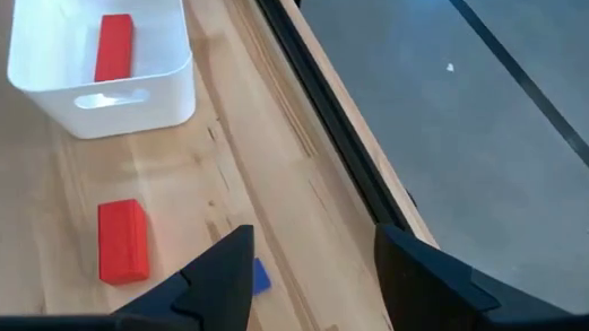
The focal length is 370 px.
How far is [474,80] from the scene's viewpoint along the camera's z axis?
5.496 feet

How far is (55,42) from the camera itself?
1.187ft

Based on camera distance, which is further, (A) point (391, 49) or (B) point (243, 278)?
(A) point (391, 49)

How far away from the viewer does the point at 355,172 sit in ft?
1.15

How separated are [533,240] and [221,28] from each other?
1.38 metres

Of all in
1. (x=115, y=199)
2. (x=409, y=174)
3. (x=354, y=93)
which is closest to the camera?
(x=115, y=199)

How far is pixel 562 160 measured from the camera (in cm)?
152.3

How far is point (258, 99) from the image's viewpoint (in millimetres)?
386

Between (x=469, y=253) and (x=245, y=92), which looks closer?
(x=245, y=92)

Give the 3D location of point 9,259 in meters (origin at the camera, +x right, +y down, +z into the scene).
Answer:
(-0.231, 0.076, 0.285)

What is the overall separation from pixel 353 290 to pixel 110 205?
0.21m

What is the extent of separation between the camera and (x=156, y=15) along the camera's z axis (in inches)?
16.69

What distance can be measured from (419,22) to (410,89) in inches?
17.62

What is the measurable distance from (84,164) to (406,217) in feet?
0.97

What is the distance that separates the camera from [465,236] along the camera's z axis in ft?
4.29

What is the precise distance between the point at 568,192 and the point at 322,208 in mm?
1531

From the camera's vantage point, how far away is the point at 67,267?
287mm

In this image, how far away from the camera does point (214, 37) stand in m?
0.42

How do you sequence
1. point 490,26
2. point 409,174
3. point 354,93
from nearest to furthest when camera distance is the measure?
point 409,174, point 354,93, point 490,26

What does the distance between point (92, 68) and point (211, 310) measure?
1.288 feet

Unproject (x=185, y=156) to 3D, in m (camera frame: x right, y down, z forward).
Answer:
(-0.103, -0.008, 0.346)

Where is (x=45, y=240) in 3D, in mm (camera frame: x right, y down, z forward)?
(-207, 62, 295)

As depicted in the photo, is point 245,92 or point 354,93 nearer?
point 245,92
